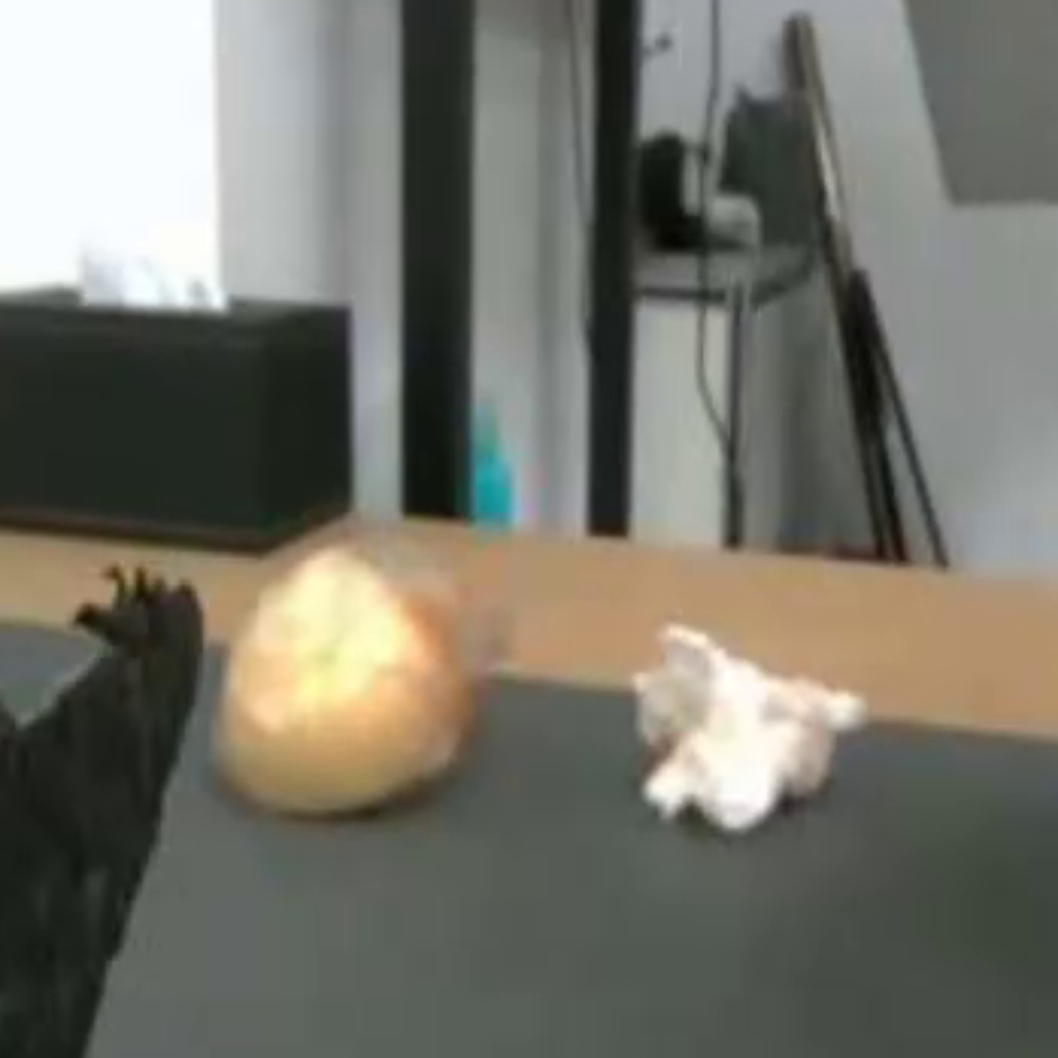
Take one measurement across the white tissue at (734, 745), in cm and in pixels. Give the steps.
Real size ≈ 6.8 cm
Edges: (637, 707), (823, 781)
Size in pixels = √((823 − 637)² + (781 − 707)²) = 200 px
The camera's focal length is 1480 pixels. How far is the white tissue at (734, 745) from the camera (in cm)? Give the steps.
Distance = focal length × real size / size in pixels = 1480 × 6.8 / 200 = 50.3 cm
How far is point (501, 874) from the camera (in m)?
0.466
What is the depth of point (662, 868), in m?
0.474
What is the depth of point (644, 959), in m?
0.422
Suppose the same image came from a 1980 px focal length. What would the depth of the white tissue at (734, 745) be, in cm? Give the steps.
Distance = focal length × real size / size in pixels = 1980 × 6.8 / 200 = 67.3 cm
